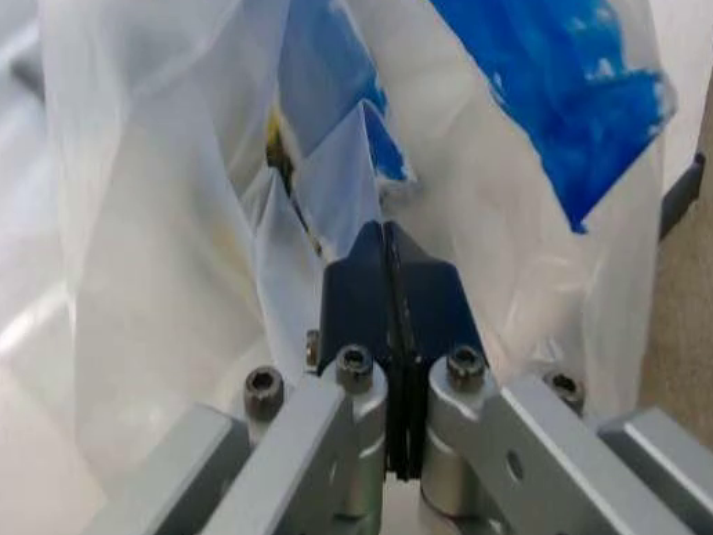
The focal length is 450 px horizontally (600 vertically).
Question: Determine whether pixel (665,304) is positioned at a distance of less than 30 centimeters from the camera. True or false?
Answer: False

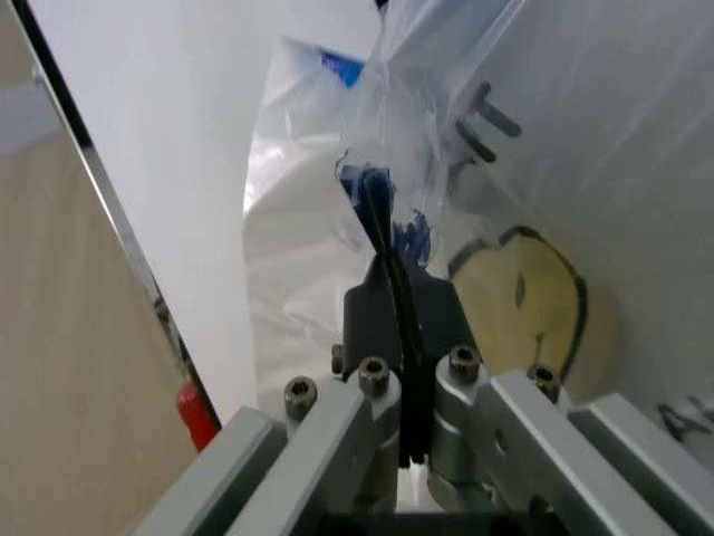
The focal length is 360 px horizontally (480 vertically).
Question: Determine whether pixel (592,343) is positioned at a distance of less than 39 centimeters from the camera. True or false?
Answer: True

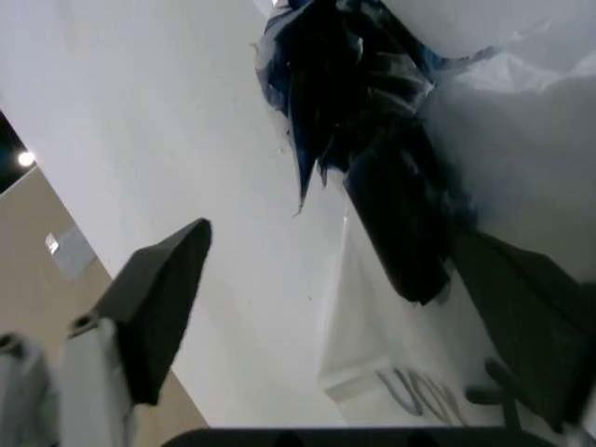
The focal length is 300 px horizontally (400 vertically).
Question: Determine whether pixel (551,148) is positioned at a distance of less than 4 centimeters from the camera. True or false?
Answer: False

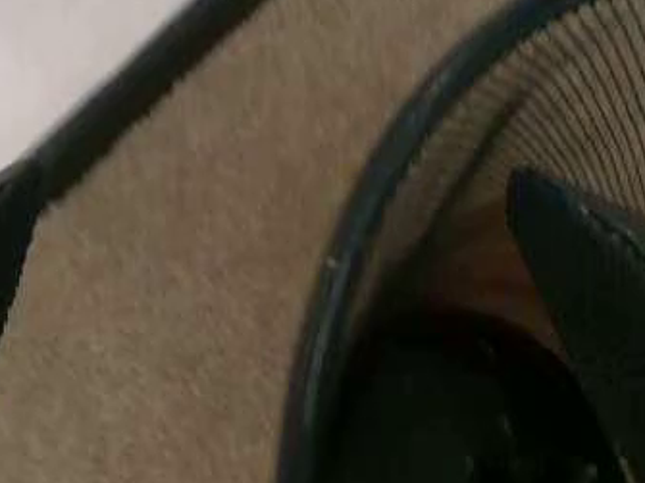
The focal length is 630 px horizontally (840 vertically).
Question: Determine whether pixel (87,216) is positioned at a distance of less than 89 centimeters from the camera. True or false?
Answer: True

